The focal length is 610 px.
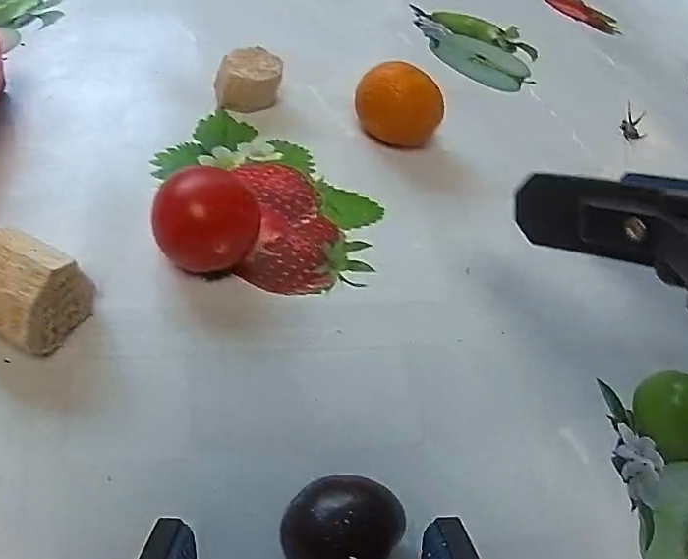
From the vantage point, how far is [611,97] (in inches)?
12.94

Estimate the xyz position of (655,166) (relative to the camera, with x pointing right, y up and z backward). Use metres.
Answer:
(0.164, 0.065, -0.289)

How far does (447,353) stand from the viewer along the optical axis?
179mm

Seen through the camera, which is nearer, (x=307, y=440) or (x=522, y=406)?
(x=307, y=440)

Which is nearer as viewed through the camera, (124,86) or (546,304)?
(546,304)

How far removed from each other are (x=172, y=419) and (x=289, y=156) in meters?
0.113

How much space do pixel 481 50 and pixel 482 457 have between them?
9.69 inches

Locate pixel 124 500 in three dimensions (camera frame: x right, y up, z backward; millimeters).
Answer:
(-52, -52, -131)

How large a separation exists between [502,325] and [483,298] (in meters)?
0.012

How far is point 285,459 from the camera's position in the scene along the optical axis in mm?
147

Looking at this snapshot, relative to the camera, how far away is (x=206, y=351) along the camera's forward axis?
16.2 cm

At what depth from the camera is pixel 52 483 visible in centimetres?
12.9

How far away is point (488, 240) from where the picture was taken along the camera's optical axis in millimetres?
216

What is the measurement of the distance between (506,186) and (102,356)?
0.167 metres

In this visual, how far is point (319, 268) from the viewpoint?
7.46 inches

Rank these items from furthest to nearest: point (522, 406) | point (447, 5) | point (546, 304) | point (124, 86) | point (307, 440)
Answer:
point (447, 5), point (124, 86), point (546, 304), point (522, 406), point (307, 440)

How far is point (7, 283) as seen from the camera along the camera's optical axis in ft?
0.444

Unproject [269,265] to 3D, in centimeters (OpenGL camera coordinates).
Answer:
(-2.3, 0.4, -18.6)

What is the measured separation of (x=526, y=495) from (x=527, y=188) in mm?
82

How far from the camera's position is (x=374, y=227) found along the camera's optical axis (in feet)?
0.679

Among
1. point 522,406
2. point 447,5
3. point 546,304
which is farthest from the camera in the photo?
point 447,5

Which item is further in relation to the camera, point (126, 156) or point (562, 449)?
point (126, 156)

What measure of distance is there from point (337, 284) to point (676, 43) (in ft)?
1.493
